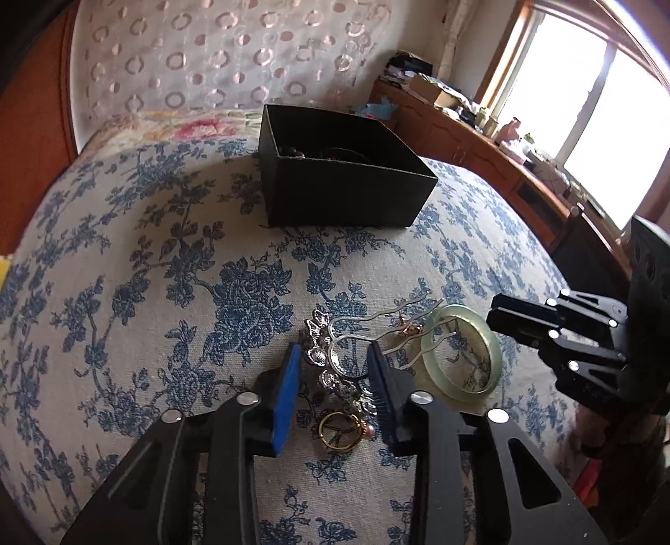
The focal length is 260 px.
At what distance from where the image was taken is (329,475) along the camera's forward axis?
0.317 feet

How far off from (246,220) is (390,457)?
0.587ft

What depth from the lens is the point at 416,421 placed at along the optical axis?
0.070 meters

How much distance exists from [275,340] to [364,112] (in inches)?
72.57

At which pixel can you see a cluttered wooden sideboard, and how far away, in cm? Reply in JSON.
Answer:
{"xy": [482, 138], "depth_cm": 111.5}

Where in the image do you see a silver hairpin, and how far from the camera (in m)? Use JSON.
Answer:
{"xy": [335, 348], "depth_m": 0.138}

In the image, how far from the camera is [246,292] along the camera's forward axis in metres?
0.143

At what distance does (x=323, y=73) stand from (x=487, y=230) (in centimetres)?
200.0

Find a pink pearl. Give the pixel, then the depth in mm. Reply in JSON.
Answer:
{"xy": [341, 432], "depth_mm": 111}

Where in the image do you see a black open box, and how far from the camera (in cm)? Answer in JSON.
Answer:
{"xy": [339, 188], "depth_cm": 16.6}

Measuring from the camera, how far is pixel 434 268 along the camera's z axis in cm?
20.1

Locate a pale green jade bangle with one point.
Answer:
(461,352)

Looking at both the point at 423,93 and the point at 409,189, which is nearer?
the point at 409,189

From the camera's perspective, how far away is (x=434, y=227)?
0.787ft

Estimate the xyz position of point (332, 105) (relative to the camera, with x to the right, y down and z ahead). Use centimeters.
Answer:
(-1.9, -147.5, 175.1)

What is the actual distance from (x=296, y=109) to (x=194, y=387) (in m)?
0.249

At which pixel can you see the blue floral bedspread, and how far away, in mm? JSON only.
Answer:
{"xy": [147, 272], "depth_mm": 131}

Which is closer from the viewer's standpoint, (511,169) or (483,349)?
(483,349)

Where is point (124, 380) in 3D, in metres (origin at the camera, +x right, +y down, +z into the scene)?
(-0.107, 0.048, 0.092)

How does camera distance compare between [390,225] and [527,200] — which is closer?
[390,225]

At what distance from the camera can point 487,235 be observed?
0.886 feet

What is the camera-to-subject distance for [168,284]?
13.1 cm

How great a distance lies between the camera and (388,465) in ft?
0.345
